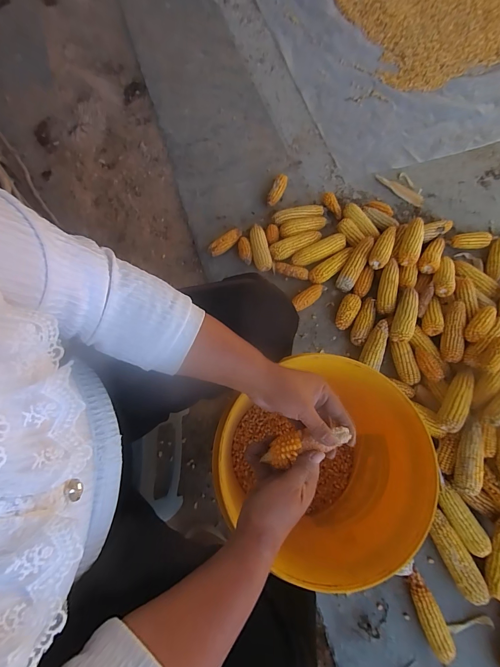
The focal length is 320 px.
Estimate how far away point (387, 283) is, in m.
0.849
